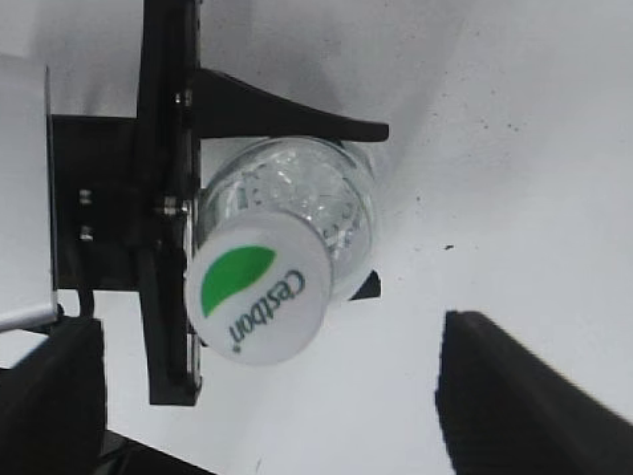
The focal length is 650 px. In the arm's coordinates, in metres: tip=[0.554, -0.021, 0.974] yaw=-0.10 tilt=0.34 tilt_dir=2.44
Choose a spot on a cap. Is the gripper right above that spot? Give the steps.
Cap: pixel (258, 287)
Where the gripper would land: (295, 330)
Error right in the picture: about -0.008 m
Error up in the picture: about 0.009 m
Picture right, in the arm's axes = (cos(yaw), sin(yaw)) = (cos(-0.10), sin(-0.10)) = (0.995, -0.100)
Picture up, in the arm's axes = (-sin(yaw), cos(yaw)) = (0.100, 0.995)
Move = error right * picture right + error up * picture up = -0.008 * (0.995, -0.100) + 0.009 * (0.100, 0.995) = (-0.007, 0.010) m
Goal = tip + move = (0.554, -0.021) + (-0.007, 0.010) = (0.547, -0.011) m
Distance to move = sqrt((-0.007)^2 + 0.010^2) = 0.012 m
Lined up (within 0.02 m)? 0.012 < 0.02, so yes
